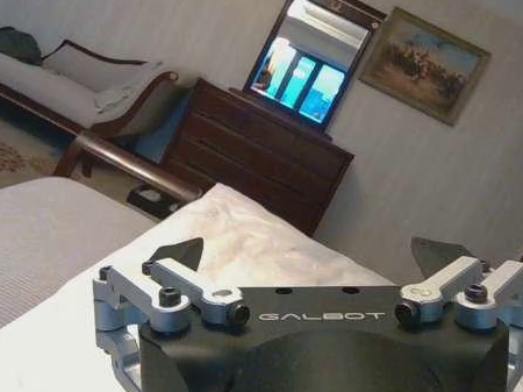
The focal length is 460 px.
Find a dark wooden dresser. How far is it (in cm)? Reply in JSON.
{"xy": [233, 142], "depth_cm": 300.3}
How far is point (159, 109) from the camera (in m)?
3.049
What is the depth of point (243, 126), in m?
2.990
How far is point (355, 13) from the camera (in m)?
3.325
